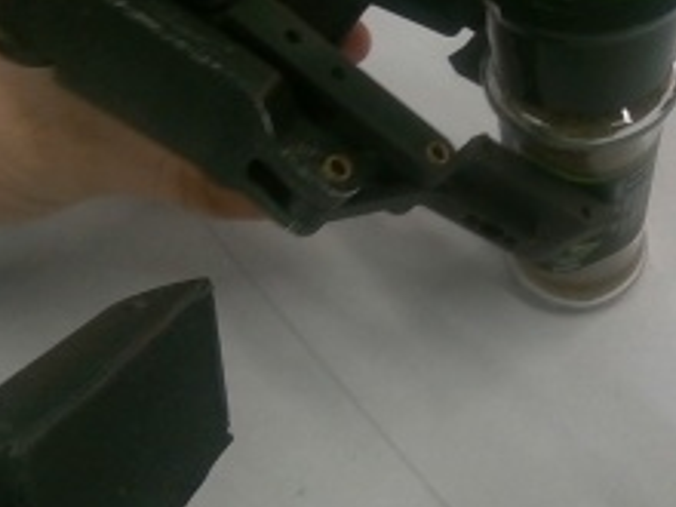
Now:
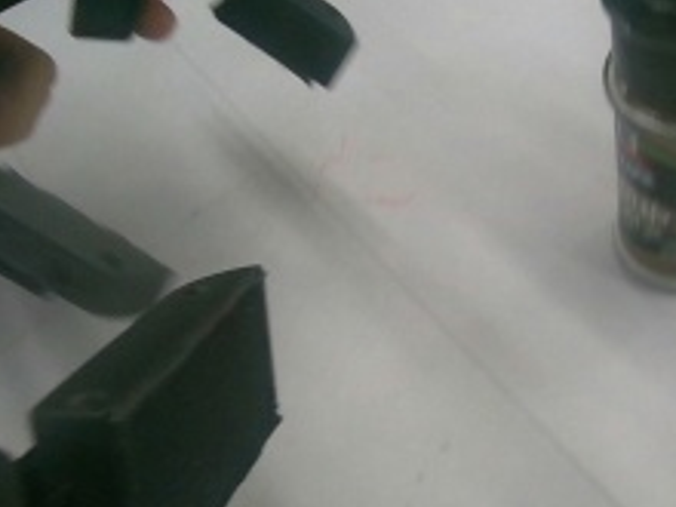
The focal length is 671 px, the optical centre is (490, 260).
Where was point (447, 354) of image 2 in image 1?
[311, 377]
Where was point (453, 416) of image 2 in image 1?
[314, 451]
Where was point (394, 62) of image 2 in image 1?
hidden
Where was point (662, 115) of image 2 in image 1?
[553, 117]
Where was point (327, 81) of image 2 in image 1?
moved
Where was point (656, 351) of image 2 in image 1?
[547, 377]
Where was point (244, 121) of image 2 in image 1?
hidden
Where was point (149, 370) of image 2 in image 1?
on the gripper
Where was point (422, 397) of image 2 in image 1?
[280, 428]
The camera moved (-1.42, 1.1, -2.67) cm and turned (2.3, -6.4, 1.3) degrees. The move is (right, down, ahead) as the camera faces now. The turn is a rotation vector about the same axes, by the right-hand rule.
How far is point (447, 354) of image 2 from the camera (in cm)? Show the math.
In image 1: (311, 377)
Lens distortion: small
With the camera's turn undone = (311, 377) rotated by (-2.3, 6.4, -1.3) degrees = (391, 405)
Disparity in x = 391 − 447 = -56 px
Pixels from centre = 391 − 490 = -99 px
Depth = (focal length × move right − pixels from centre × move ahead) ÷ disparity = (671 × (-1.42) − (-99) × (-2.67)) ÷ (-56) = (-952.82 − 264.33) ÷ (-56) = -1217.15 ÷ (-56) = 21.7 cm
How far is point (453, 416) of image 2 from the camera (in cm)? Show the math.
In image 1: (314, 451)
Lens distortion: small
With the camera's turn undone = (314, 451) rotated by (-2.3, 6.4, -1.3) degrees = (395, 479)
Disparity in y = 479 − 416 = 63 px
Pixels from centre = 479 − 260 = 219 px
Depth = (focal length × move down − pixels from centre × move ahead) ÷ disparity = (671 × 1.1 − 219 × (-2.67)) ÷ 63 = (738.1 − (-584.73)) ÷ 63 = 1322.83 ÷ 63 = 21.0 cm
